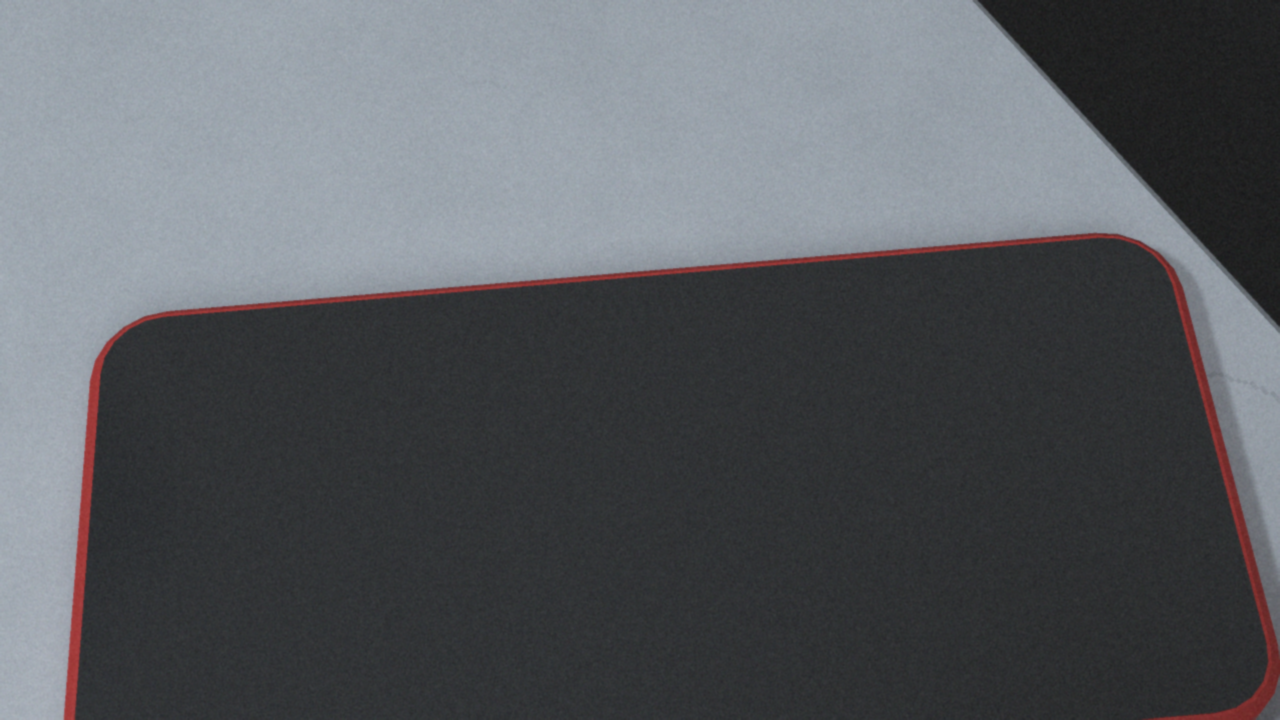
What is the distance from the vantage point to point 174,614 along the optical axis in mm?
249

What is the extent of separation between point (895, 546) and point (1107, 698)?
0.034 meters

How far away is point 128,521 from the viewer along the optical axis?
256 mm

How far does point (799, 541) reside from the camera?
0.826 ft

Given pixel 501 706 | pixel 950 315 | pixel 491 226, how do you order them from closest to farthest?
1. pixel 501 706
2. pixel 950 315
3. pixel 491 226

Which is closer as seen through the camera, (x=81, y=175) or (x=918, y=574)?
(x=918, y=574)

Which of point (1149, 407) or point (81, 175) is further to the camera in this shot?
point (81, 175)

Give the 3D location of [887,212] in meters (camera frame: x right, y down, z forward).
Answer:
(0.038, -0.023, 0.288)

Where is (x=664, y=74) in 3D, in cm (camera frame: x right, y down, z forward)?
(0.4, -4.7, 30.2)

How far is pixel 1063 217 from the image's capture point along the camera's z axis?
286 mm

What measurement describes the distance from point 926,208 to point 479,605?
9.5 centimetres

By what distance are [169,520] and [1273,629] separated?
150 mm

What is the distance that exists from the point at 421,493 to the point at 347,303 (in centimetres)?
3.4

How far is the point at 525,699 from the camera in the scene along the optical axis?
24.2 centimetres

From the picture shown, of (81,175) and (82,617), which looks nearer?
(82,617)

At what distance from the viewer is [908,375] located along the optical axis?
0.264 meters

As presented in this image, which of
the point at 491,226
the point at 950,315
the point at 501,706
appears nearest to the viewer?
the point at 501,706

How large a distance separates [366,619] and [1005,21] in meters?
0.845

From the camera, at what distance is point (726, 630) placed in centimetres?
24.6

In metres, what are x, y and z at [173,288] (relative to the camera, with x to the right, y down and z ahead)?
(-0.072, -0.011, 0.285)

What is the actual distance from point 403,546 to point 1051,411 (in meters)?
0.092

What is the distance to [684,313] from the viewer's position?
27.0 centimetres

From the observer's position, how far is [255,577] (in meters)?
0.252
